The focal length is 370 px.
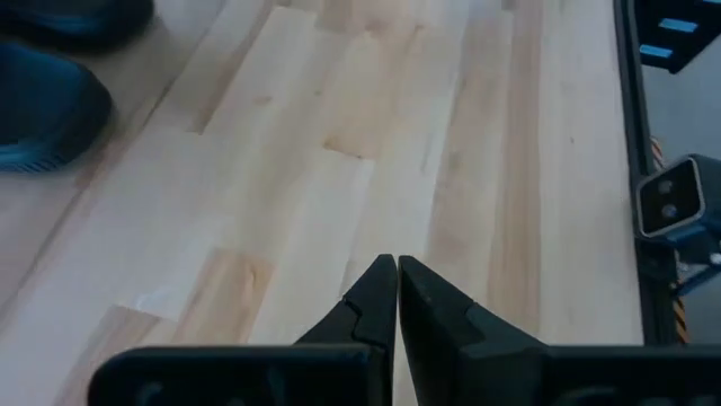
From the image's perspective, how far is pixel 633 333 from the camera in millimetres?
251

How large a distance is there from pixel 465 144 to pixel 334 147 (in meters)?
0.112

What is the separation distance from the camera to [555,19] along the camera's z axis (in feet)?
1.332

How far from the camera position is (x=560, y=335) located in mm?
246

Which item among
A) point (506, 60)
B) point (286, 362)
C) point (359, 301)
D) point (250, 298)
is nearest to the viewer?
point (286, 362)

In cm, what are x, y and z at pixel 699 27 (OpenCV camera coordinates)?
(47.1, -25.1, 50.8)

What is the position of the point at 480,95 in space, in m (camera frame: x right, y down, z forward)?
(0.109, -0.104, 0.340)

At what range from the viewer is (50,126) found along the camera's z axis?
0.247m

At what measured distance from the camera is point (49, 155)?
24.9 centimetres

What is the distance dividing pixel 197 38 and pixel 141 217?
0.185 m

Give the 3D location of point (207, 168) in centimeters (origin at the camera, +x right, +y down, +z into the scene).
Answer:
(-11.9, -2.9, 27.8)

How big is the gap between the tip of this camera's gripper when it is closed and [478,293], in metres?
0.165

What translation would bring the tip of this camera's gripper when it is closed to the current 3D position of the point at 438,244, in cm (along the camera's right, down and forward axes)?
(4.5, 0.8, 15.8)

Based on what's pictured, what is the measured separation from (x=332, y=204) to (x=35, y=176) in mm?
217

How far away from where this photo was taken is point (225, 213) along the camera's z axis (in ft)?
0.862

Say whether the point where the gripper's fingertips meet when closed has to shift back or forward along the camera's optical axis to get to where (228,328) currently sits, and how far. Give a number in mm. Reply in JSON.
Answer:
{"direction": "forward", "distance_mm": 119}

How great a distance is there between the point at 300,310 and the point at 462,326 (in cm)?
18.9

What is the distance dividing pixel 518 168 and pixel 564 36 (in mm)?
198

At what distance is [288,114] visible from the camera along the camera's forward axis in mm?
308

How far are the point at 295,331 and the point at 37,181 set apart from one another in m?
0.217

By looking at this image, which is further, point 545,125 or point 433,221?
point 545,125

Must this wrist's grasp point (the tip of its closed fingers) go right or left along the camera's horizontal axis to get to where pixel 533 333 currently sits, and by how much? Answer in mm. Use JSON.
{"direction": "right", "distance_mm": 105}

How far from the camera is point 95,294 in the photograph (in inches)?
9.03

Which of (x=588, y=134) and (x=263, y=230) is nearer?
(x=263, y=230)

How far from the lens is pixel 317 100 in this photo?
0.318 meters

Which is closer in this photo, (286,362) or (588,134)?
(286,362)

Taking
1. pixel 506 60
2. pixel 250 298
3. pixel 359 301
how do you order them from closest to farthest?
pixel 359 301 < pixel 250 298 < pixel 506 60
